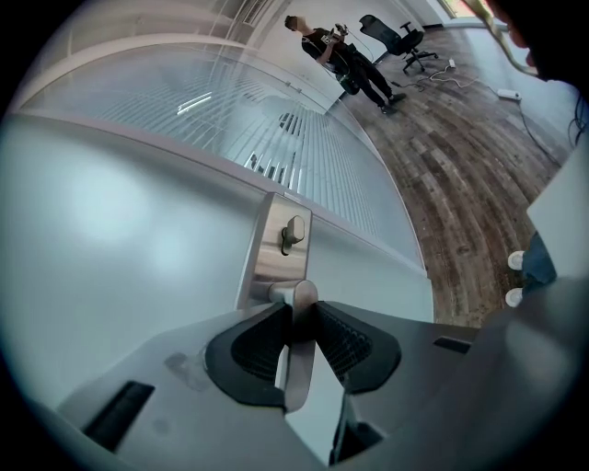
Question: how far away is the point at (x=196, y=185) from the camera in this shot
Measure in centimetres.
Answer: ~18.3cm

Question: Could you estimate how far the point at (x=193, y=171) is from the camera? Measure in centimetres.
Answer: ~17.2cm

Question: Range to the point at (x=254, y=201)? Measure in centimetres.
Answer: ~22.4cm

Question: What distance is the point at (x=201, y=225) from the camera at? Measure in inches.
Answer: ~7.1in

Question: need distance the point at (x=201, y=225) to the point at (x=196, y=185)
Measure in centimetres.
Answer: ~6.7cm

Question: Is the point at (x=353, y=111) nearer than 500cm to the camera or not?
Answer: Yes

